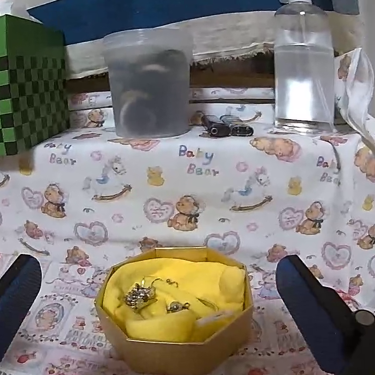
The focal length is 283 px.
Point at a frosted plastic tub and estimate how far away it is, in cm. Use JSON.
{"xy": [148, 83], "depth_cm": 25.7}
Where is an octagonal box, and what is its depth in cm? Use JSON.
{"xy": [175, 329], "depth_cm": 16.6}
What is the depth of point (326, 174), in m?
0.243
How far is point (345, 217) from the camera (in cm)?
23.1
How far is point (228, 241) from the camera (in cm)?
27.2
